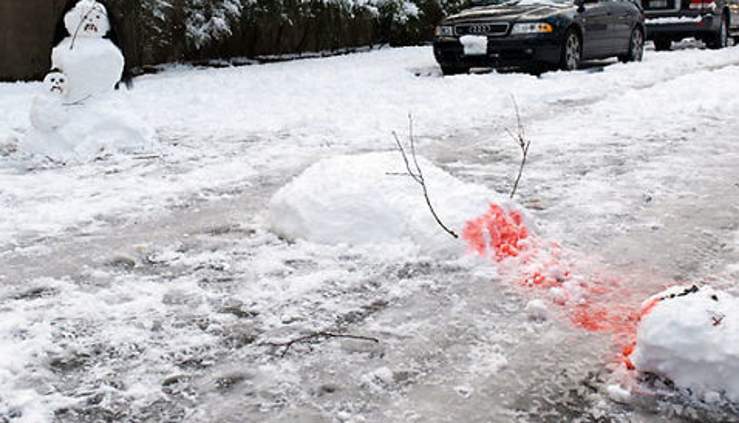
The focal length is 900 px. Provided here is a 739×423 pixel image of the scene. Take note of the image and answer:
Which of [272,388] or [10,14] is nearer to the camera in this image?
[272,388]

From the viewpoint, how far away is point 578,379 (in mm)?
2840

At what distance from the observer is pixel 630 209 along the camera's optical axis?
495 centimetres

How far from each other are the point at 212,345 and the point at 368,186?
5.31 ft

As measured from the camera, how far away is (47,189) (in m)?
5.75

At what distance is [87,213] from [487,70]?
31.5 ft

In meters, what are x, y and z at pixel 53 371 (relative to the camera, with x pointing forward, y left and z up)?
(2.96, 1.02, -0.52)

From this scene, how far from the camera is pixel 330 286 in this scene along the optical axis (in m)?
3.72

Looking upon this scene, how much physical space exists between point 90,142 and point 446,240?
3711 millimetres

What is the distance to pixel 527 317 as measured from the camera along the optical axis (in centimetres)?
334

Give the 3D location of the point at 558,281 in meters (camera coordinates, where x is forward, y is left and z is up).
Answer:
(3.73, -0.79, -0.29)

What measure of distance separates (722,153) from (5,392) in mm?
5271

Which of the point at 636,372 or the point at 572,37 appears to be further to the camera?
the point at 572,37

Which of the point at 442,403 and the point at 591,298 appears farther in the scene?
the point at 591,298

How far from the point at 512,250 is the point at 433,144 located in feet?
10.8

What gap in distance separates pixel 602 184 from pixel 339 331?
2855 mm

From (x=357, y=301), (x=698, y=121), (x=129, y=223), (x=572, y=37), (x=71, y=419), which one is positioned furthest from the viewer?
(x=572, y=37)

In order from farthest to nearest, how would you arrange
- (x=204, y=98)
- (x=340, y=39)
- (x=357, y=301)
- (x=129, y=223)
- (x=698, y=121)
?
1. (x=340, y=39)
2. (x=204, y=98)
3. (x=698, y=121)
4. (x=129, y=223)
5. (x=357, y=301)

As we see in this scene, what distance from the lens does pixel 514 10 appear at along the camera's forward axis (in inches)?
502

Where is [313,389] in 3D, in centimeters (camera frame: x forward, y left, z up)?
(279, 17, -55)

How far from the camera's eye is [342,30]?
18705 mm

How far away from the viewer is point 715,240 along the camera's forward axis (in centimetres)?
432

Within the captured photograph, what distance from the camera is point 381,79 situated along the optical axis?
12.6 m
